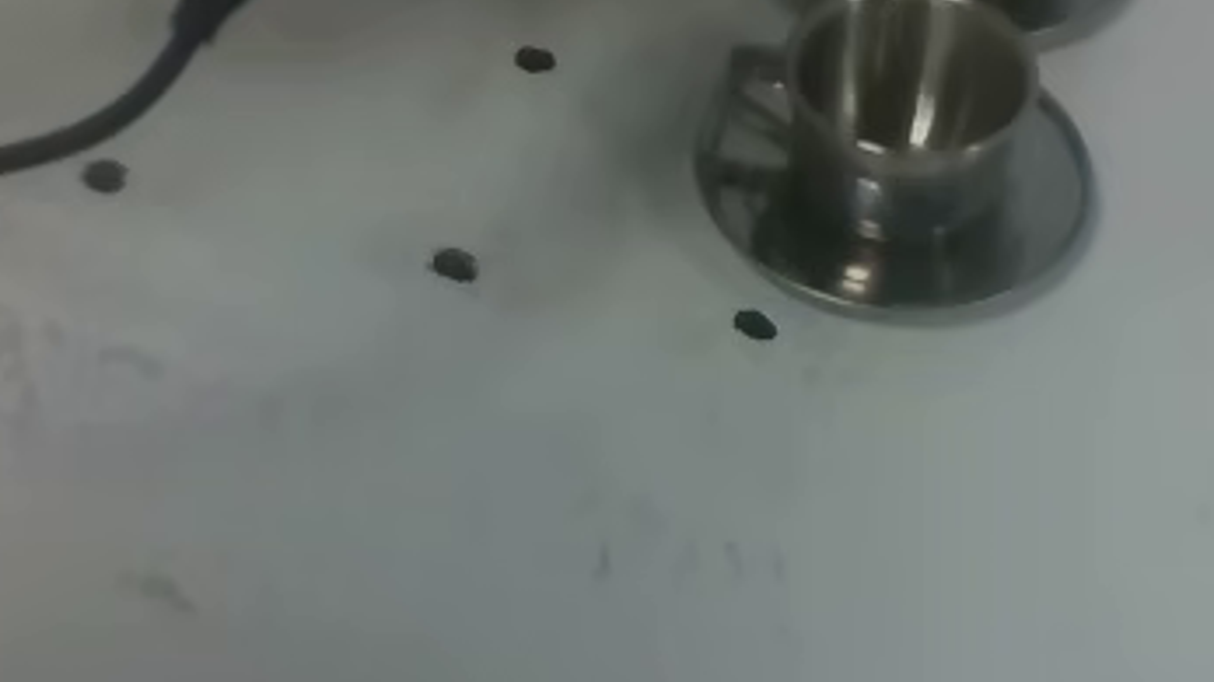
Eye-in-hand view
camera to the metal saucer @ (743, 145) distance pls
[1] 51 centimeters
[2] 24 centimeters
1
